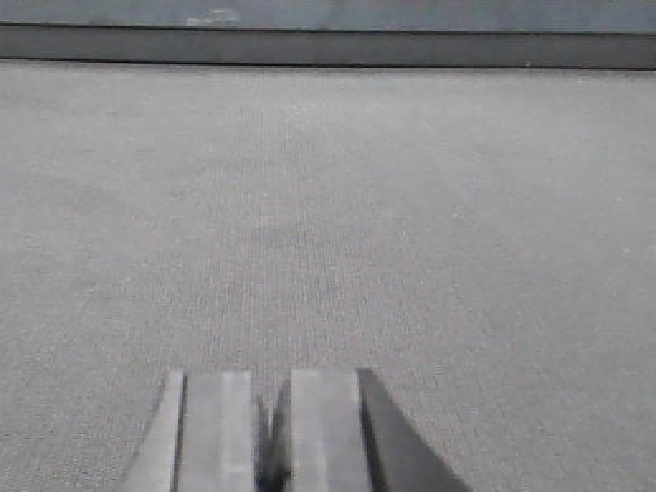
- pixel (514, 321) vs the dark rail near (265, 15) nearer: Pixel (514, 321)
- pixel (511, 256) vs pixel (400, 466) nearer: Pixel (400, 466)
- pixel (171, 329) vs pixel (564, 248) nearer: Pixel (171, 329)
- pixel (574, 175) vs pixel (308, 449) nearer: Pixel (308, 449)
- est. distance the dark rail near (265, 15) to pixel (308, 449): 86.3 centimeters
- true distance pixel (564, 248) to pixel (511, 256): 3.8 centimeters
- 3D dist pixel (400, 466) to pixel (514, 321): 37.4 centimeters
